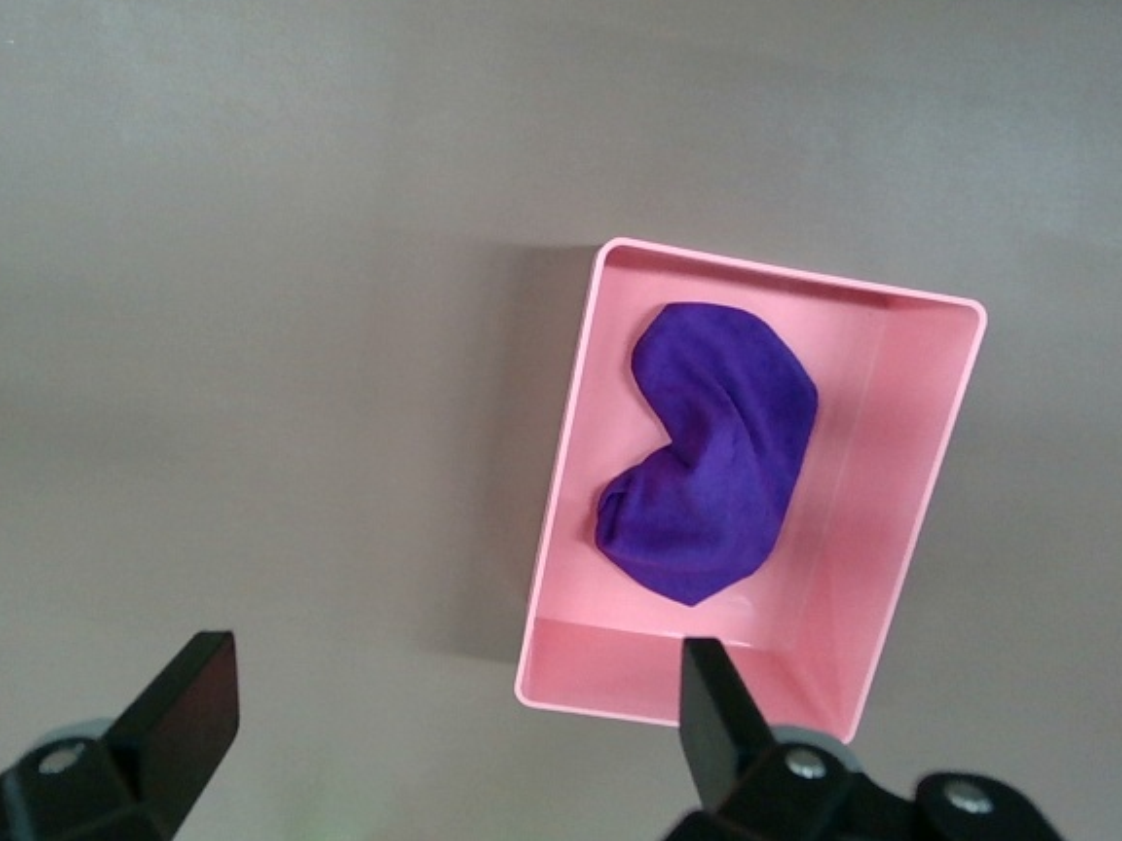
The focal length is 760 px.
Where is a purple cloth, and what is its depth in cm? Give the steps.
Pixel: (692, 516)
Edge pixels: (676, 598), (740, 311)
Span in pixels = sqrt((740 - 676)^2 + (598 - 311)^2) = 294 px
True span: about 22.5 cm
Depth = focal length * true span / span in pixels = 760 * 22.5 / 294 = 58.2 cm
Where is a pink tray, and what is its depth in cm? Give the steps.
Pixel: (887, 355)
Edge pixels: (555, 468), (916, 532)
Span in pixels = sqrt((916 - 555)^2 + (532 - 468)^2) = 367 px
True span: about 25.1 cm
Depth = focal length * true span / span in pixels = 760 * 25.1 / 367 = 52.0 cm
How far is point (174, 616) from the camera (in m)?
0.610
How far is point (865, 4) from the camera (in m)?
0.506
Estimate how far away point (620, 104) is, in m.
0.521
